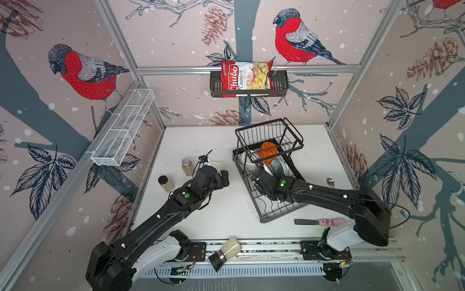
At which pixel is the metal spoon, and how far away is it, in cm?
(330, 181), 94.5 cm
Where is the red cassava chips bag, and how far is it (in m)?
(235, 75), 0.878 m
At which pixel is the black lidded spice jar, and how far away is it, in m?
(162, 179), 0.865 m
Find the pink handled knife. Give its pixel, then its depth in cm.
(330, 221), 79.9 cm
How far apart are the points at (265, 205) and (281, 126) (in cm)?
39.5
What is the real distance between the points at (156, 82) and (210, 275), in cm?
100.3
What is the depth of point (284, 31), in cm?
84.1
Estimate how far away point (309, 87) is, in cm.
107.2
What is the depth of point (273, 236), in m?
0.793
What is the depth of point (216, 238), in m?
0.779
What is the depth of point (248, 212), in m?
0.859
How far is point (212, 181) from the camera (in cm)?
61.6
